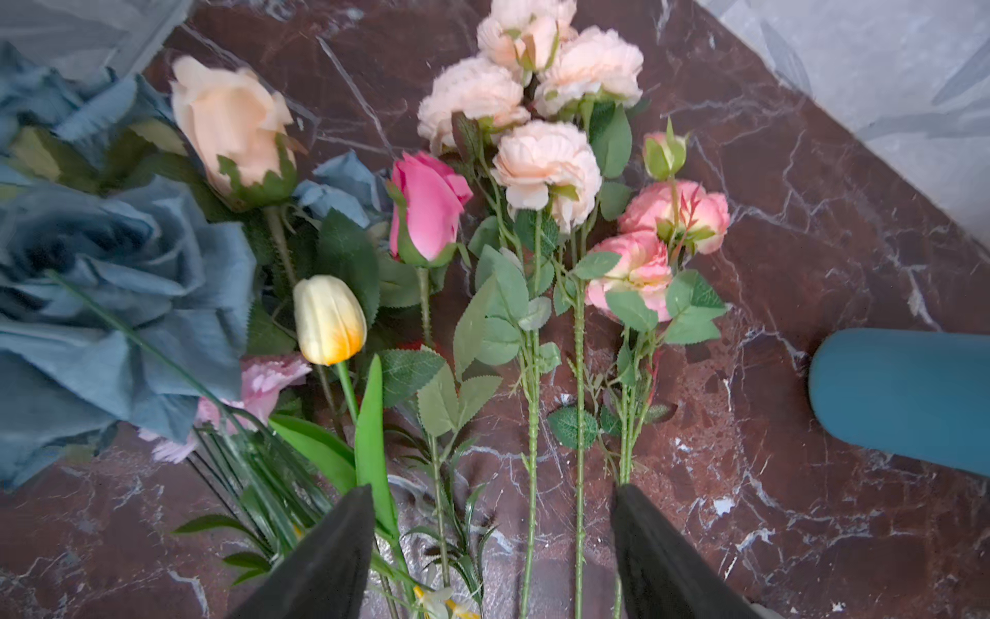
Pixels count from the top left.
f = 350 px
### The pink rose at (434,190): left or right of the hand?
Confirmed: left.

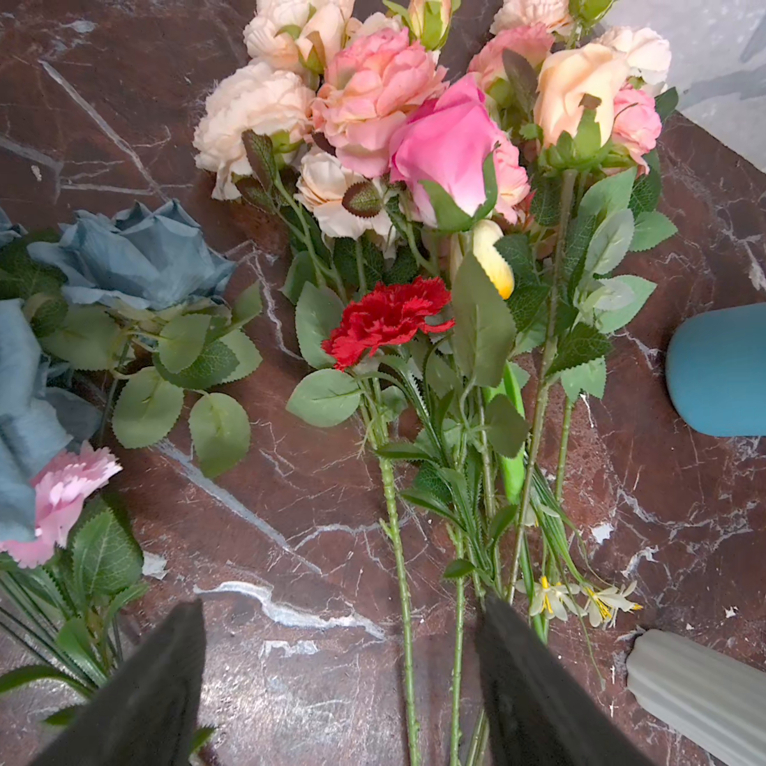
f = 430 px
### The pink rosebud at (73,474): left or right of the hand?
Confirmed: left.

